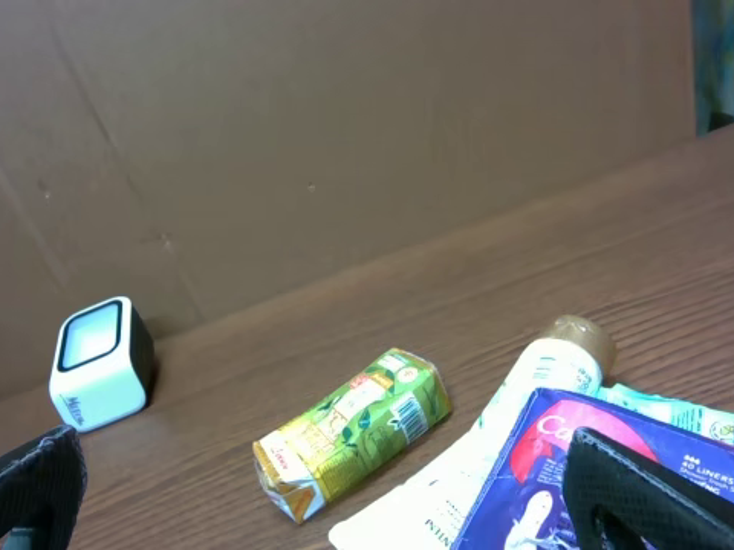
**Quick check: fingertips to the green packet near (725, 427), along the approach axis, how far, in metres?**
0.11 metres

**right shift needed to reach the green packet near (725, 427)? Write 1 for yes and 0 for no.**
1

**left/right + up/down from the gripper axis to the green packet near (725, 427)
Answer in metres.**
0.19 metres to the right / 0.10 metres down

